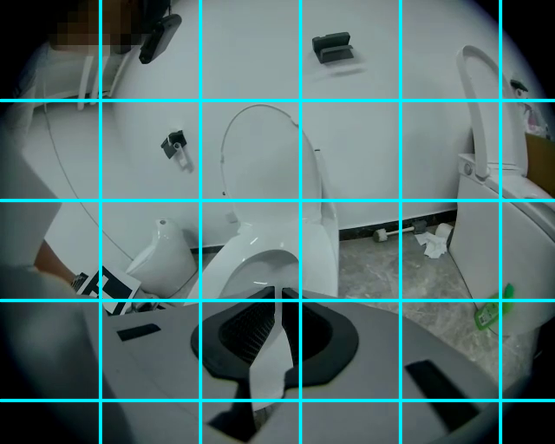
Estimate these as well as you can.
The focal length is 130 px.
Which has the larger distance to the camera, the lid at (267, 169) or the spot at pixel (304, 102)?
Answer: The spot at pixel (304, 102) is deeper.
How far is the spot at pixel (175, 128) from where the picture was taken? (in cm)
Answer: Its depth is about 68.1cm.
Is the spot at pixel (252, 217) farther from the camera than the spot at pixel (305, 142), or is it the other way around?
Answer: That's the spot at pixel (252, 217).
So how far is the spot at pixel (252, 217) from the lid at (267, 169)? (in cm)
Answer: The distance is about 18.5cm.
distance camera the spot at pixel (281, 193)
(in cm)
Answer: It's 42.3cm away.
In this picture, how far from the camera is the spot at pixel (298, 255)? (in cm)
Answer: It's about 31.4cm away.
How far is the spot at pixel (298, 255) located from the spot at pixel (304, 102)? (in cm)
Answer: 67.6cm
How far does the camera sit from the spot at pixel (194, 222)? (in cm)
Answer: About 116.1cm.
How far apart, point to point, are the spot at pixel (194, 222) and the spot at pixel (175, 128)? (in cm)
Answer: Close to 84.4cm.
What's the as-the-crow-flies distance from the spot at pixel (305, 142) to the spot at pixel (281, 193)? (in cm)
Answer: The distance is about 17.1cm.
